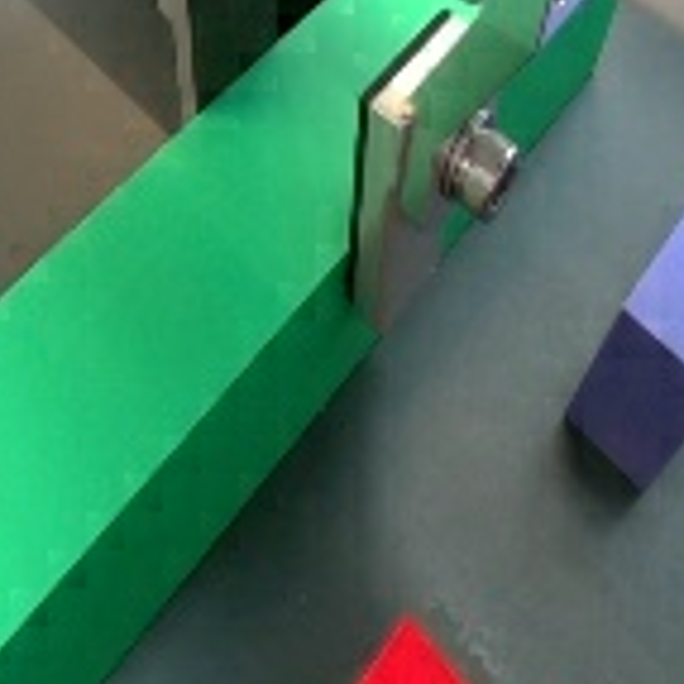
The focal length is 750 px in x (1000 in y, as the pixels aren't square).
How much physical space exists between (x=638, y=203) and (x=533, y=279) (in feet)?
0.12

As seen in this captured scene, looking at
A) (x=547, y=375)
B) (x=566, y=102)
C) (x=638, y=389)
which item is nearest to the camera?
(x=638, y=389)

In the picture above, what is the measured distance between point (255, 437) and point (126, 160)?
73 millimetres

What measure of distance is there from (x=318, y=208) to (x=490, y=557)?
0.06 m

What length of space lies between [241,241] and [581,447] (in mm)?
80

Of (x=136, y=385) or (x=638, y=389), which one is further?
(x=638, y=389)

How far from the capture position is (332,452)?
15.6cm

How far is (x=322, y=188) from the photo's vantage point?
0.485ft

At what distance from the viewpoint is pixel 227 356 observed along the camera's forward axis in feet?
0.42

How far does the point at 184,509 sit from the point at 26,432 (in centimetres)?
3.0

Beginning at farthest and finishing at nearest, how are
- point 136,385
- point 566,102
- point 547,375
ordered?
point 566,102 > point 547,375 > point 136,385

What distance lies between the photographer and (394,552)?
149 millimetres

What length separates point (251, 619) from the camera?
0.456 feet

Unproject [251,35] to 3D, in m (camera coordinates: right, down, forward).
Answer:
(-0.020, -0.050, 0.163)

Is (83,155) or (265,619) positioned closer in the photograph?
(265,619)

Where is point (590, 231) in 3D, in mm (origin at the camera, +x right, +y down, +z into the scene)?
(61, -20, 191)

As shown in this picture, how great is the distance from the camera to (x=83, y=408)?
12.2cm

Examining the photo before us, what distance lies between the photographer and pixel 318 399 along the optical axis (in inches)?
6.11

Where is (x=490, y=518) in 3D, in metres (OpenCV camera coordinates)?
(0.030, 0.027, 0.154)

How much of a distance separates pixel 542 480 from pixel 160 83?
0.12 metres

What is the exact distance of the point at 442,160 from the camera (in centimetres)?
12.4

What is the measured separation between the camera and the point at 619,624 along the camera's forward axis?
0.15 meters

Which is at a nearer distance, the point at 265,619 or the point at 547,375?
the point at 265,619
